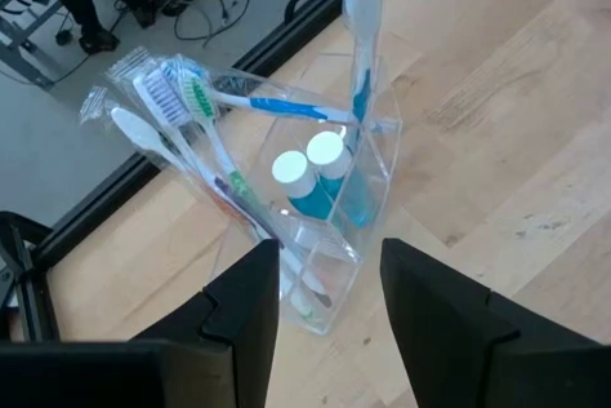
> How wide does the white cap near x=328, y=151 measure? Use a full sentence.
The estimated width of the white cap near x=328, y=151 is 2.7 centimeters.
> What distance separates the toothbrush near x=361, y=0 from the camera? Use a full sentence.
The camera is separated from the toothbrush near x=361, y=0 by 18.1 centimeters.
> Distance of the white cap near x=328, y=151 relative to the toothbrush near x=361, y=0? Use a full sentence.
The distance of the toothbrush near x=361, y=0 from the white cap near x=328, y=151 is about 8.5 centimeters.
